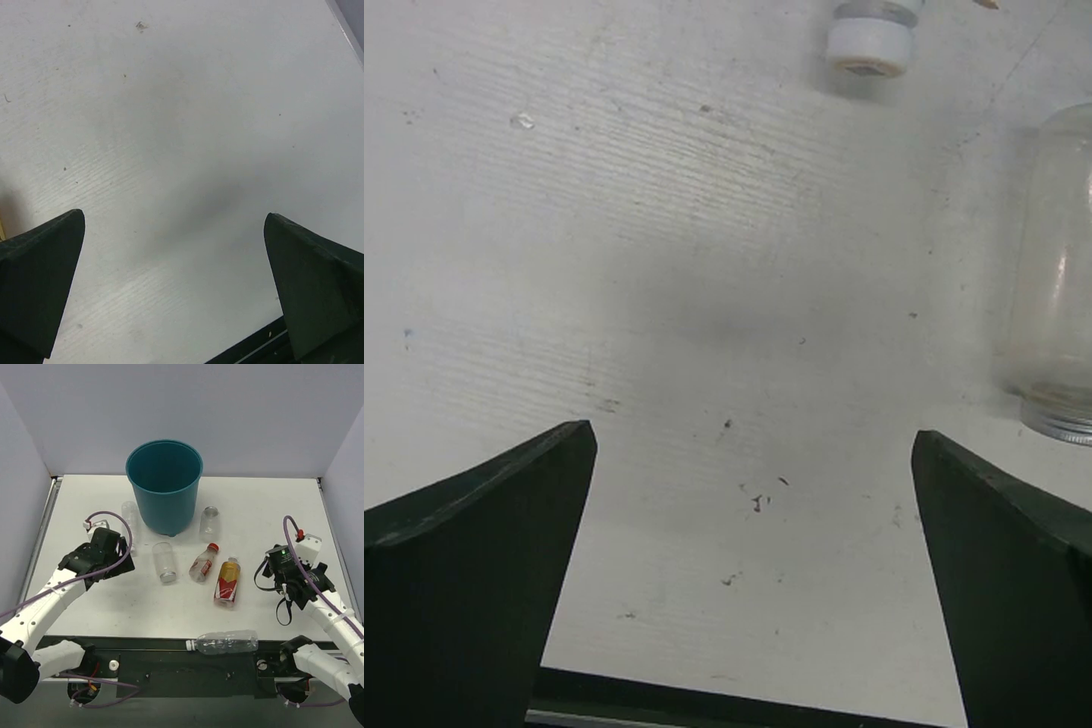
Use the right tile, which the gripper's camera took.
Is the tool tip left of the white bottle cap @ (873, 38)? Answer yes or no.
yes
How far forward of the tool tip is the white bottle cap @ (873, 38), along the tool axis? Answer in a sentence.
Counting only the direction the gripper points, the white bottle cap @ (873, 38) is ahead of the jaw tips by 0.16 meters.
